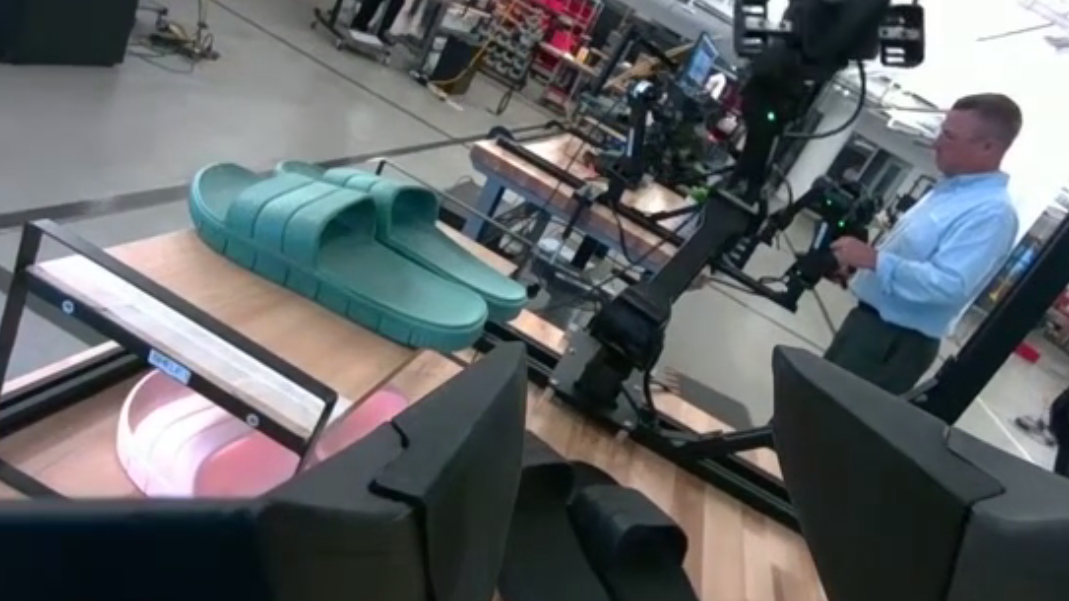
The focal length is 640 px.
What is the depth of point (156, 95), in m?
3.089
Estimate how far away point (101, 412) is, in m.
0.478
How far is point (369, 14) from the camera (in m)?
4.959
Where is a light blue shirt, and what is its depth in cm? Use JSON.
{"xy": [947, 243], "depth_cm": 172.0}
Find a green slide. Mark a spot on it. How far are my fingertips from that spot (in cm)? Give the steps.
Where the fingertips would meet: pixel (660, 376), depth ≈ 11.0 cm
Green slide: pixel (288, 223), depth ≈ 46.9 cm
Forward = object depth − fingertip depth = 46.9 − 11.0 = 35.9 cm
Right of the fingertips ≈ -24.2 cm
Down from the fingertips ≈ -5.0 cm
Total distance = √(forward² + right² + down²) = √(35.9² + (-24.2)² + (-5.0)²) = 43.6 cm
